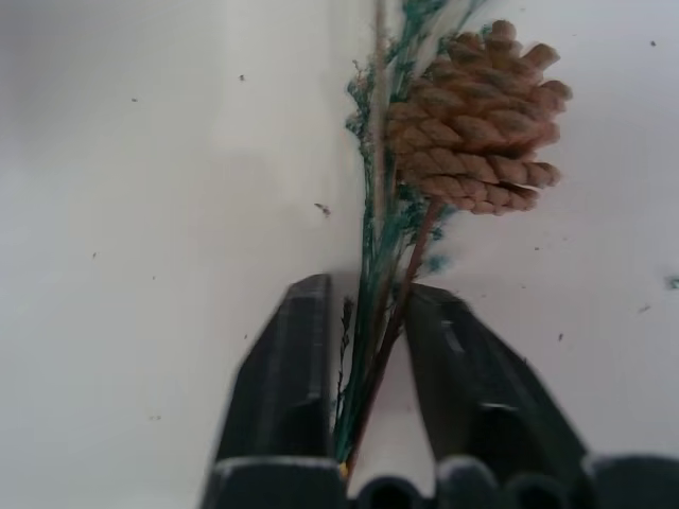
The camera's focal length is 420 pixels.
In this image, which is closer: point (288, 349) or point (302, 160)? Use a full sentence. Between point (288, 349) and point (302, 160), the one that comes first in depth is point (288, 349).
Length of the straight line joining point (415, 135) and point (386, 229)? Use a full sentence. The actual distance between point (415, 135) and point (386, 229) is close to 2.2 centimetres.
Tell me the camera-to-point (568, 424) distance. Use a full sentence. Along the camera's viewing axis, point (568, 424) is 6.6 centimetres out.
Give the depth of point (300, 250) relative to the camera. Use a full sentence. Relative to the camera, point (300, 250) sits at a depth of 11.2 centimetres.
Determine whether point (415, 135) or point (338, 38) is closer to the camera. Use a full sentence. Of point (415, 135) and point (338, 38), the one in front from the camera's view is point (415, 135).
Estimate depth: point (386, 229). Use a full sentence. The distance from the camera to point (386, 229) is 9.9 centimetres.
